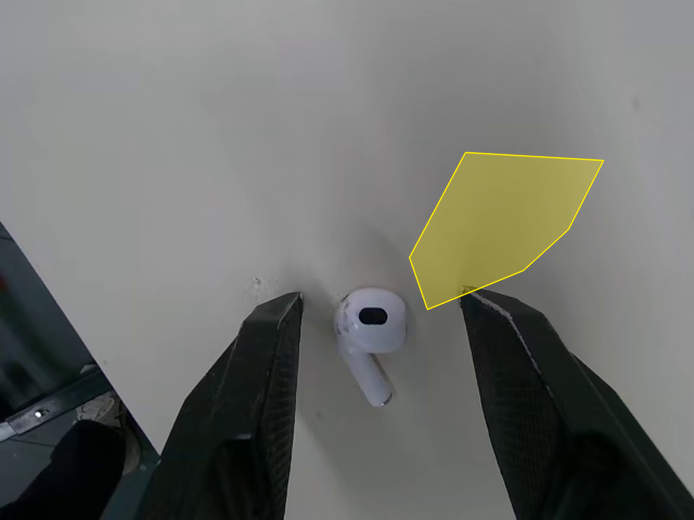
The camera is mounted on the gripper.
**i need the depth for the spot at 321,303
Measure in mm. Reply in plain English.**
The spot at 321,303 sits about 105 millimeters away.

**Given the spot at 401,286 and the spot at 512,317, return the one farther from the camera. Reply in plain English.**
The spot at 401,286 is further.

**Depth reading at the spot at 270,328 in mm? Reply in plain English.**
Maybe 77 millimeters.

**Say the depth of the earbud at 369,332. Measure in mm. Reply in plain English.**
Estimated at 101 millimeters.

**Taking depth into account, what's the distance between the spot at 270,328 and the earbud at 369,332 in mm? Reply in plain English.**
roughly 31 millimeters

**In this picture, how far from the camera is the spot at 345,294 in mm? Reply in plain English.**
Estimated at 104 millimeters.

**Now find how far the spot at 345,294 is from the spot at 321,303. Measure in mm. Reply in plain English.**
Just about 6 millimeters.

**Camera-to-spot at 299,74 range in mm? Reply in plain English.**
Estimated at 92 millimeters.

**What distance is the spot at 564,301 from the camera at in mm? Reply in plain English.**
Its depth is about 102 millimeters.

